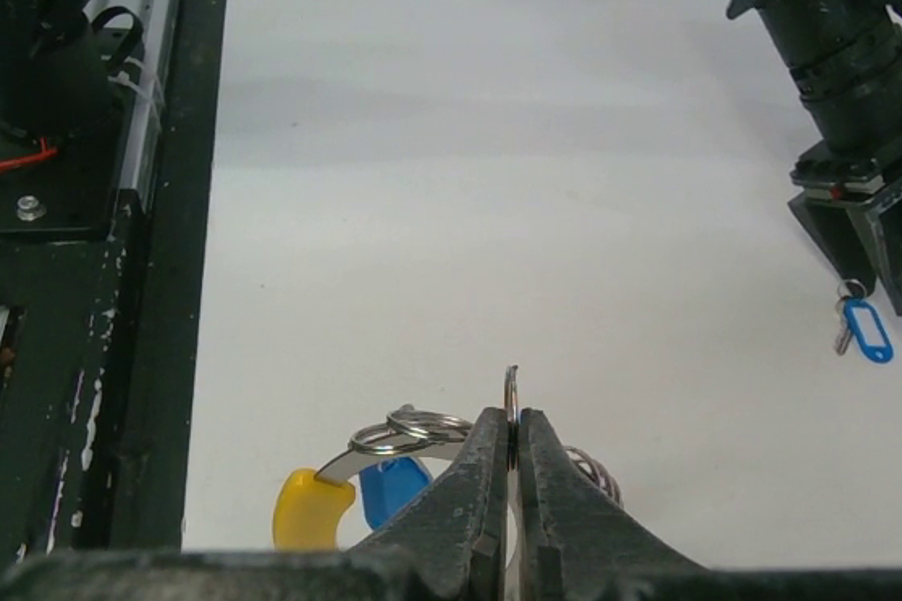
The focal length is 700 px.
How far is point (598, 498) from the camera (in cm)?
9.6
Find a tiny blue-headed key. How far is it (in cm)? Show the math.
Position in the image: (865, 323)
Edges: (853, 299), (882, 362)
Apparent span = √((882 − 853)² + (362 − 299)²) = 69 px
True span ≈ 4.6 cm
Distance = focal length × true span / apparent span = 700 × 4.6 / 69 = 46.7 cm
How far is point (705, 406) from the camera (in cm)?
38.7
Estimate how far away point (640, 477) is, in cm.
35.2
